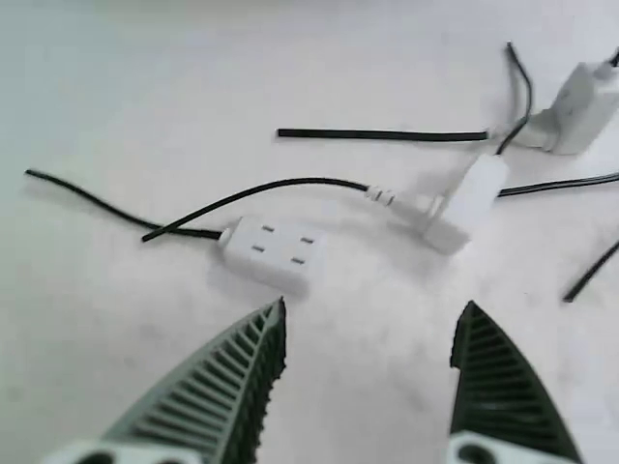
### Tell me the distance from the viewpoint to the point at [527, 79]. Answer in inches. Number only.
9.6

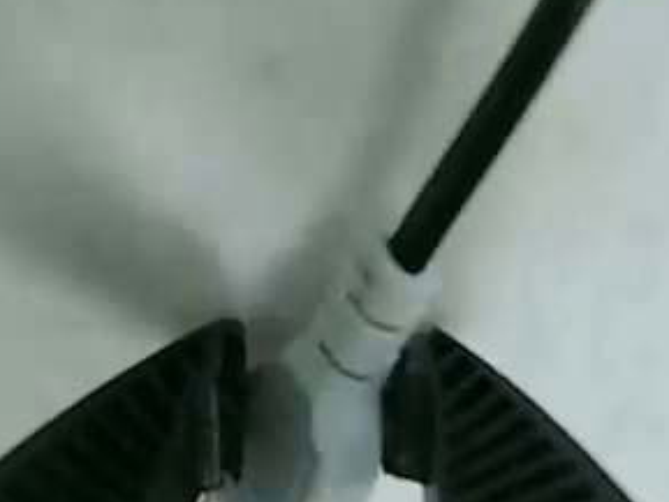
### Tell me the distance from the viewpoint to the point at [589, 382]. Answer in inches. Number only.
4.7

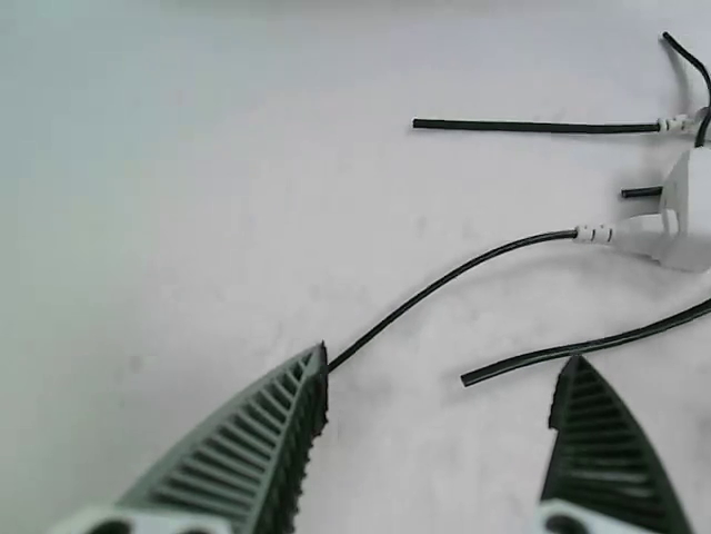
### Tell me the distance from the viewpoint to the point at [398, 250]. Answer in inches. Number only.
8.4

